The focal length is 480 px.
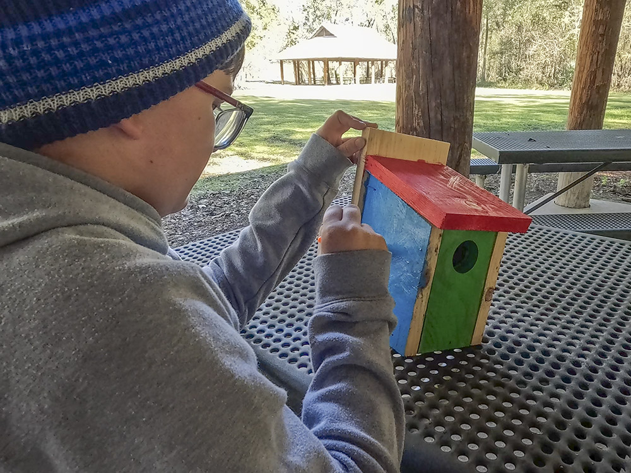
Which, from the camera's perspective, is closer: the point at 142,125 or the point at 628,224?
the point at 142,125

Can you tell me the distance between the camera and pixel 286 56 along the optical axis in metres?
3.99

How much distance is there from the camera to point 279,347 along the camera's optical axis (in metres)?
0.83

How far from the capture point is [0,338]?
35 cm

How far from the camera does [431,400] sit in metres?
0.69

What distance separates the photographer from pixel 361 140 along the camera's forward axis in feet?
2.96

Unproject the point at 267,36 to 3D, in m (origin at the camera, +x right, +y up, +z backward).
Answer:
(-0.28, 1.19, -2.83)

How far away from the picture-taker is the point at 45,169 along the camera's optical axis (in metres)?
0.41

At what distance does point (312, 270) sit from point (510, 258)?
494 mm

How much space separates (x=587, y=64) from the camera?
10.6 ft

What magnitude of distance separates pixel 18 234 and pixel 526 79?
25.3 ft

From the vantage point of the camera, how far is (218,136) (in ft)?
2.37

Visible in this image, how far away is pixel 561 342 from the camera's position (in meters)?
0.83

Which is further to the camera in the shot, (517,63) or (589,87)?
(517,63)

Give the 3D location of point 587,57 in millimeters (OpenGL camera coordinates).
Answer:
(1835, 1210, -3225)

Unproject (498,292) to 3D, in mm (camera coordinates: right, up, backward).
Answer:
(386, -119, -1012)

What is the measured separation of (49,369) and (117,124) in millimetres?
245

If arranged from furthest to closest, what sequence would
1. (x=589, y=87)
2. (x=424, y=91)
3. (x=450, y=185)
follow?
1. (x=589, y=87)
2. (x=424, y=91)
3. (x=450, y=185)

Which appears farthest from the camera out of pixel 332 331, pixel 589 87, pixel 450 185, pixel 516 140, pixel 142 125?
pixel 589 87

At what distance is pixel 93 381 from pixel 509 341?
2.32ft

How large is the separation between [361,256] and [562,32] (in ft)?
24.5

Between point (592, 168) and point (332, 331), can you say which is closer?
point (332, 331)

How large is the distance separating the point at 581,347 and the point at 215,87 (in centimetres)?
72
